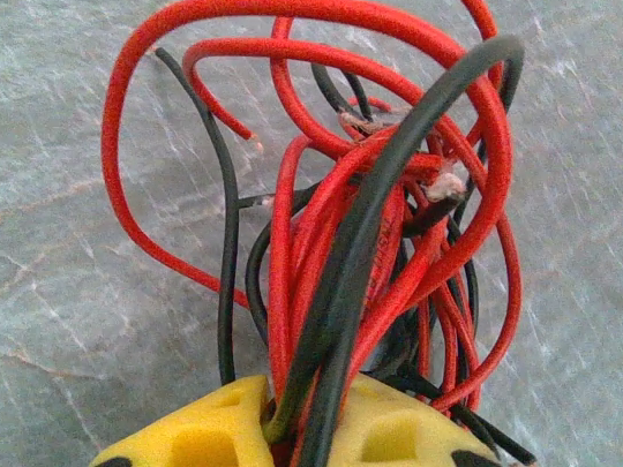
how far between the point at (594, 218) and the point at (608, 72)
(in mm) Roughly is fine.
Estimated: 114 mm.

what is distance of the point at (83, 96) to the camera
(in mm) Roughly is fine.
The point at (83, 96) sits about 140 mm away.

Hey, which is nearer the camera, the point at (608, 72) or the point at (352, 442)?
Looks like the point at (352, 442).

Which has the larger distance to the camera, the point at (343, 179) or the point at (594, 218)?
Probably the point at (594, 218).

